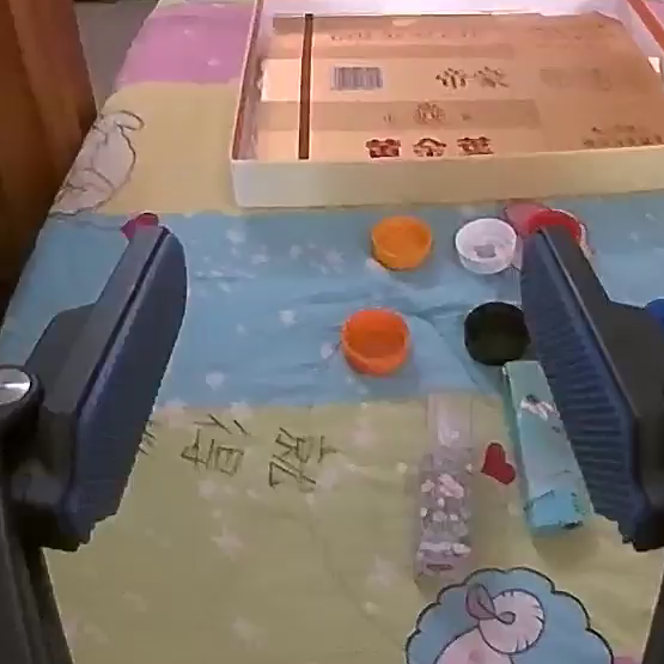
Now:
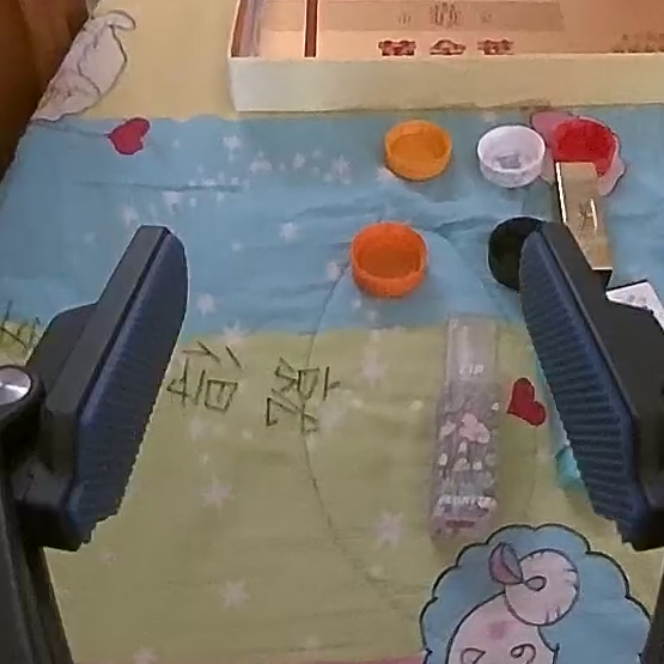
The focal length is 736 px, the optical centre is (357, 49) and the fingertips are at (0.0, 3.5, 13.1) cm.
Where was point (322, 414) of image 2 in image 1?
[319, 475]
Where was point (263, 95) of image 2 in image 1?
[262, 192]
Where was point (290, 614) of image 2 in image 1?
[294, 645]
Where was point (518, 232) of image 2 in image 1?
[493, 313]
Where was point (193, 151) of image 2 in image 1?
[199, 244]
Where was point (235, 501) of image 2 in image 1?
[244, 550]
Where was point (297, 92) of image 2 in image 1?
[292, 190]
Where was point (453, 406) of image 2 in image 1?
[433, 467]
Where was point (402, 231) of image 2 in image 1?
[388, 316]
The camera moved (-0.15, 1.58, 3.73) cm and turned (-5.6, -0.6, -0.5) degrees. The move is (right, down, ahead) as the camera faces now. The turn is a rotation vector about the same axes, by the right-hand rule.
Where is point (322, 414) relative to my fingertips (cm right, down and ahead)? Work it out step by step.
Match in image 1: (319, 475)
Lens distortion: too large to triangulate
Depth: about 23.4 cm
Right of the camera: about -1.2 cm
Down from the camera: about 12.7 cm
From the fingertips = (right, down, depth) - fingertips = (-1.2, 12.7, 23.4) - (0.0, 3.5, 13.1) = (-1.2, 9.2, 10.3) cm
Between the fingers? no
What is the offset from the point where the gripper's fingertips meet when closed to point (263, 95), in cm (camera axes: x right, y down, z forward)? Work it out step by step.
Match in image 1: (262, 192)
Lens distortion: too large to triangulate
Depth: about 35.9 cm
Right of the camera = (x - centre x) * depth / focal length = (263 - 357) * 35.9 / 736 = -4.6 cm
Down from the camera = (y - centre y) * depth / focal length = (95 - 49) * 35.9 / 736 = 2.2 cm
From the fingertips = (right, down, depth) - fingertips = (-4.6, 2.2, 35.9) - (0.0, 3.5, 13.1) = (-4.6, -1.3, 22.8) cm
Between the fingers? no
